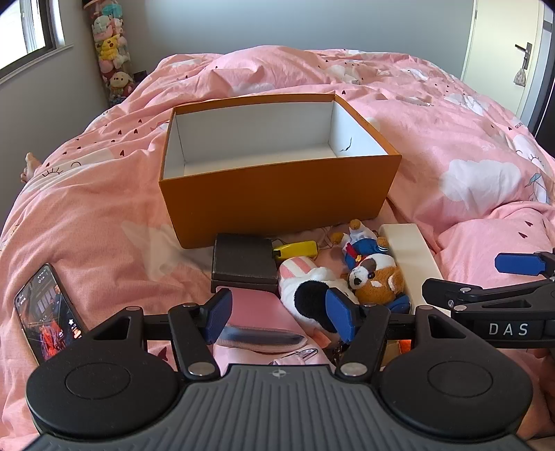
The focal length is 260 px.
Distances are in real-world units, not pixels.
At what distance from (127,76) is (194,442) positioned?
2278mm

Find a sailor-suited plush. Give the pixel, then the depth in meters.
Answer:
(360,243), 0.297 meters

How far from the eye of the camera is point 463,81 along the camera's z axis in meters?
1.748

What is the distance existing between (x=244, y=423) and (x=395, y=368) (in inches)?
1.60

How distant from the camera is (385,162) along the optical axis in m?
0.297

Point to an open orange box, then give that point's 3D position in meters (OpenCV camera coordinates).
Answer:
(278, 187), at (0.000, -0.049, 0.287)

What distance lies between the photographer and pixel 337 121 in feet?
1.467

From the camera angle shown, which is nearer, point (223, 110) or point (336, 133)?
point (223, 110)

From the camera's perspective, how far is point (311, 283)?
22.7 centimetres

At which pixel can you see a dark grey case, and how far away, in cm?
(242,263), 28.9 cm

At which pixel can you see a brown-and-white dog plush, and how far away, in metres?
[378,277], 0.253 metres

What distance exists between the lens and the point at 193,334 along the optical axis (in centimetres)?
7.7

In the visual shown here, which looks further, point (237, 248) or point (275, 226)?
point (275, 226)

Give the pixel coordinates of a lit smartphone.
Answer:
(48,312)

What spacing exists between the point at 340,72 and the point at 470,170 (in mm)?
628

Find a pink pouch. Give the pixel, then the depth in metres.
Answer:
(256, 312), 0.222 metres

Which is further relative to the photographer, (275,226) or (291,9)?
(291,9)

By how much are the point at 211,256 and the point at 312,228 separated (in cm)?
14.3

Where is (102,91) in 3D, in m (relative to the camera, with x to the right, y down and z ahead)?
(-1.417, -1.131, 1.501)

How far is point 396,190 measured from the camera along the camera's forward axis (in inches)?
15.46

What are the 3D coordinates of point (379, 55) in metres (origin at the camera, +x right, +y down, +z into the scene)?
(0.521, -0.908, 1.033)

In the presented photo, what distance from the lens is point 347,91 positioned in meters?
0.586

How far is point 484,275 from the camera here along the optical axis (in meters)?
0.235
